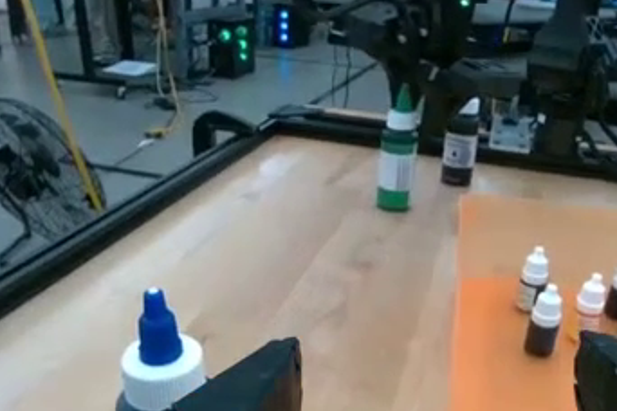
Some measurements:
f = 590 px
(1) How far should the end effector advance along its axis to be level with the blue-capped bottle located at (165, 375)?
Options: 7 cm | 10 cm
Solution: 7 cm
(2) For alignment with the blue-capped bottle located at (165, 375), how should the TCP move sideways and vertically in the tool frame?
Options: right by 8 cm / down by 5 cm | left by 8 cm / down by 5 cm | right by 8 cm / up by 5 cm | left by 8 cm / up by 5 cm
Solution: left by 8 cm / down by 5 cm
